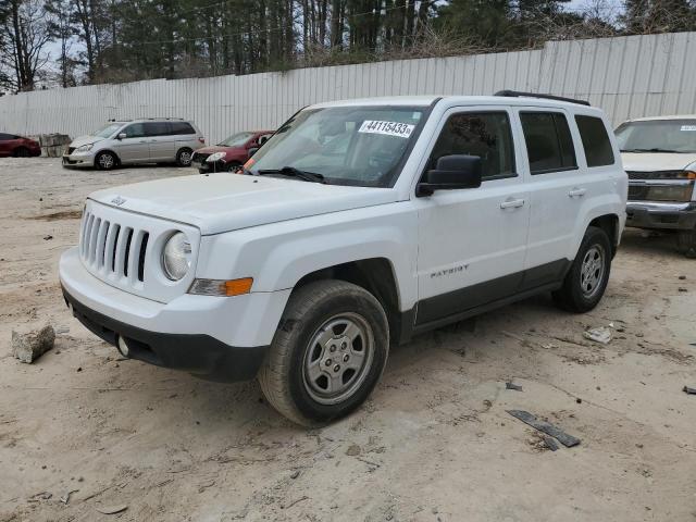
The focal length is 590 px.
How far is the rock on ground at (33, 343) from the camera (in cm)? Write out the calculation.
Edge pixels: (11, 343), (54, 343)
Real span ~ 31.3 cm
Span in pixels = 54 - 11 = 43 px
Depth = focal length * real span / span in pixels = 590 * 31.3 / 43 = 429.5 cm
